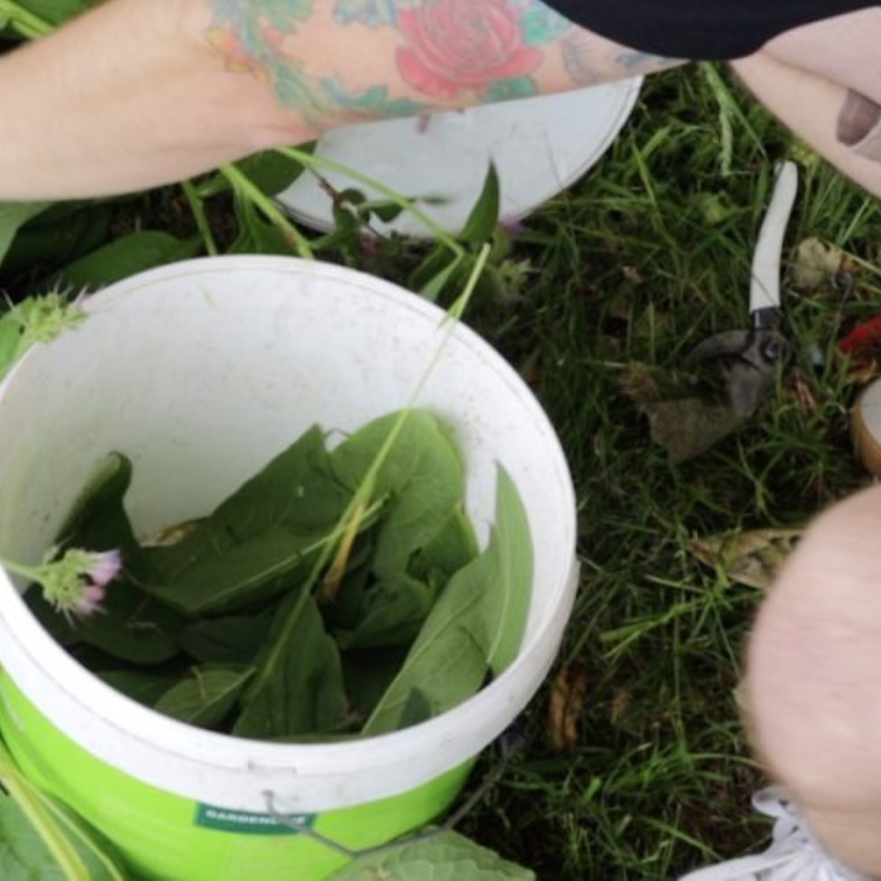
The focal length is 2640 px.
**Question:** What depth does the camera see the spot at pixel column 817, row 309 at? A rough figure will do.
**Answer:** 1.6m.

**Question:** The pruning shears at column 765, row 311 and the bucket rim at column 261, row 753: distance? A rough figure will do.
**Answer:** roughly 0.5m

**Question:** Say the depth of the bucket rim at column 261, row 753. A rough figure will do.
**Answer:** The camera is 1.2m from the bucket rim at column 261, row 753.

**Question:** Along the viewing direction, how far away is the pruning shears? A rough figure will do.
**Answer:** 1.6m.

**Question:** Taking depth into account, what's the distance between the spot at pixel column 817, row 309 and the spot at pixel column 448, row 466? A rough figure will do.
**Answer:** The distance is about 0.3m.

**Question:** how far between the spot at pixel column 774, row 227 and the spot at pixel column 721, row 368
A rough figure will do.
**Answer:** That's roughly 0.1m.

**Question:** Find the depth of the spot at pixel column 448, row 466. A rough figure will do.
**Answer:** Roughly 1.4m.

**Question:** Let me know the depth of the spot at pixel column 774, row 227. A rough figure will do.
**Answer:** I'd estimate 1.6m.

